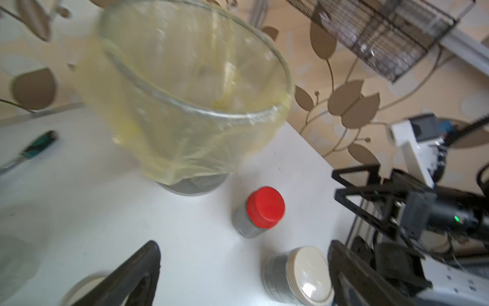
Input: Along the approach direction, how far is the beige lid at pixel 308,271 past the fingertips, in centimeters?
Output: 10.4 centimeters
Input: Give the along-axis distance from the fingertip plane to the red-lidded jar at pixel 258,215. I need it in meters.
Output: 0.160 meters
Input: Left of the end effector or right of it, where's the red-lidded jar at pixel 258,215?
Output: right
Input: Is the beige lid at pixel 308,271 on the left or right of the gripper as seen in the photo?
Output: right
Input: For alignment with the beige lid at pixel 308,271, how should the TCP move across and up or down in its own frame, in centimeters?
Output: 10.4 centimeters right; 19.8 centimeters down
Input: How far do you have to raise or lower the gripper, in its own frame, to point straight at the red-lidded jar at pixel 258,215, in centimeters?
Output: 13.9 centimeters down
